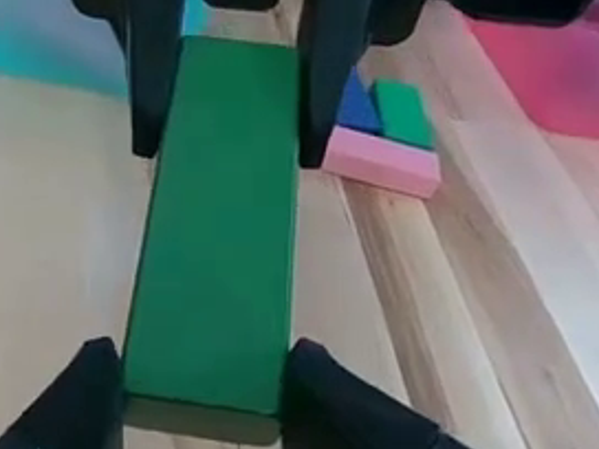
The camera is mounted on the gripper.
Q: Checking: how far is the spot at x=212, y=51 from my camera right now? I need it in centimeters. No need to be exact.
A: The depth is 13 centimeters.
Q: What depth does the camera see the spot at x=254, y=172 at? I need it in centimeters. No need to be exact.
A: Close to 12 centimeters.
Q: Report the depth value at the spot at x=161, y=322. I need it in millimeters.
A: Close to 101 millimeters.
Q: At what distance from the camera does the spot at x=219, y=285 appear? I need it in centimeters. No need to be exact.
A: The depth is 11 centimeters.
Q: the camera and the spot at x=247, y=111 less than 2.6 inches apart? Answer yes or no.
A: No.
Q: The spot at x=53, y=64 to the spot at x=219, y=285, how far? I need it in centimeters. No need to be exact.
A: Somewhere around 30 centimeters.
